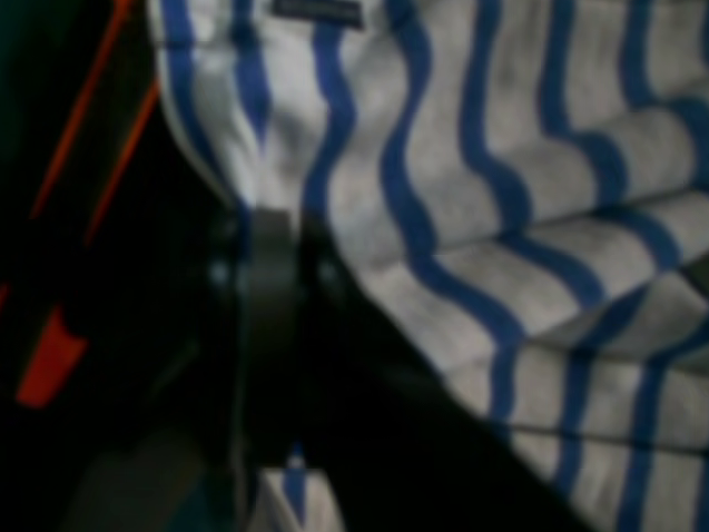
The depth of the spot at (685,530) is eighteen centimetres.
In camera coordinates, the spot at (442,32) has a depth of sixteen centimetres.
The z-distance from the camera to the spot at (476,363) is sixteen centimetres.
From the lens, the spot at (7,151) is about sixteen centimetres away.
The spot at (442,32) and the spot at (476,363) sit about eight centimetres from each other.
